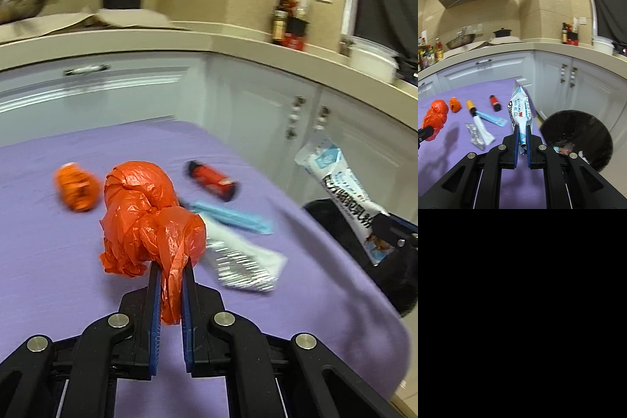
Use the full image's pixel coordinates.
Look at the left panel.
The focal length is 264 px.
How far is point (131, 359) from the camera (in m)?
0.063
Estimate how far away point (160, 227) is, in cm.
11.9
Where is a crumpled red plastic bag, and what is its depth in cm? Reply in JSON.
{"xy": [149, 215], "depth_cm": 12.8}
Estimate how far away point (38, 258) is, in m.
0.214
